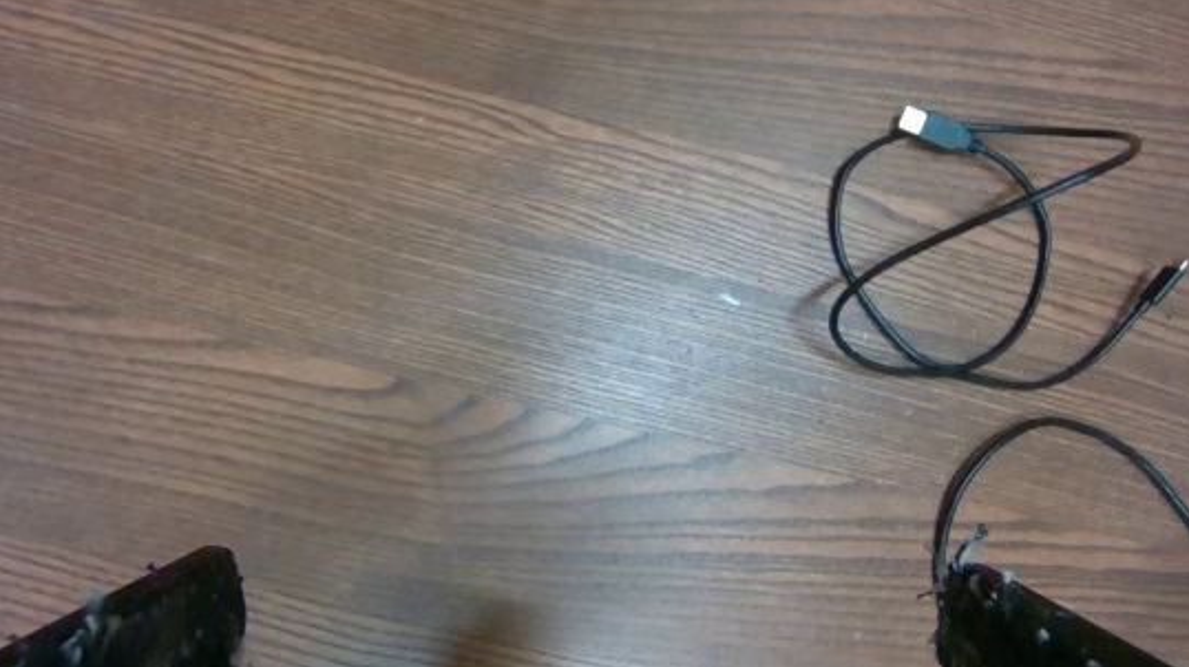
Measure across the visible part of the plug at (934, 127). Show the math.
Real size ≈ 4.5 cm
Edge pixels: (900, 114), (974, 144)
Size in pixels = √((974 - 900)² + (144 - 114)²) = 80 px
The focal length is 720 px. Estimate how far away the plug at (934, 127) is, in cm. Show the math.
Depth = focal length × real size / size in pixels = 720 × 4.5 / 80 = 40.5 cm
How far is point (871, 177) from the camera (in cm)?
41.0
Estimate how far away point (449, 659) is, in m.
0.36
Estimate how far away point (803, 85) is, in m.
0.41
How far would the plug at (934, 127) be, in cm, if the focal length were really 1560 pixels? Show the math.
Depth = focal length × real size / size in pixels = 1560 × 4.5 / 80 = 87.8 cm
